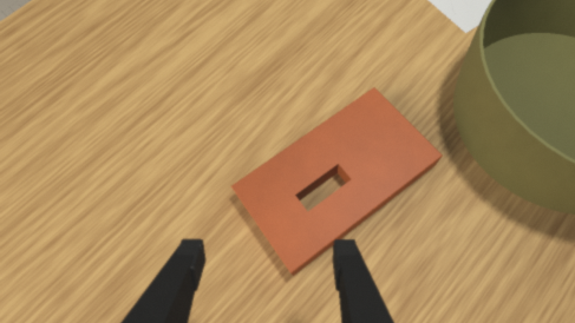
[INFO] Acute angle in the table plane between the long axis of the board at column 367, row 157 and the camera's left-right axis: 35°
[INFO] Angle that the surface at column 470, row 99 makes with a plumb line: 3°
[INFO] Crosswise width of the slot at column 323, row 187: 1.3 centimeters
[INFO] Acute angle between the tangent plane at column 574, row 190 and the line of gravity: 3°
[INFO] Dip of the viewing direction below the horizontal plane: 68°
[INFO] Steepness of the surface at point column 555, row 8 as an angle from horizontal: 85°
